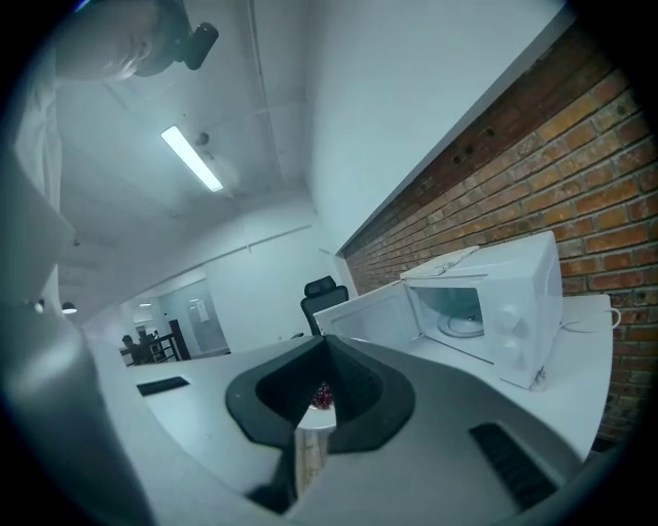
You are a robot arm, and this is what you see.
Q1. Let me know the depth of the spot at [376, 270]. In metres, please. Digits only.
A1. 1.757

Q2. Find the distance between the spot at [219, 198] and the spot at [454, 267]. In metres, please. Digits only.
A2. 3.949

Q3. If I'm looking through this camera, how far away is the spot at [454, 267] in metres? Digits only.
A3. 0.378

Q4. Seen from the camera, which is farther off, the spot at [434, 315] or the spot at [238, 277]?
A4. spot at [238, 277]

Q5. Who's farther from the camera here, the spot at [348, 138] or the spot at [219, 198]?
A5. spot at [219, 198]

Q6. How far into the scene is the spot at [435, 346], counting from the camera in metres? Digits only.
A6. 0.435

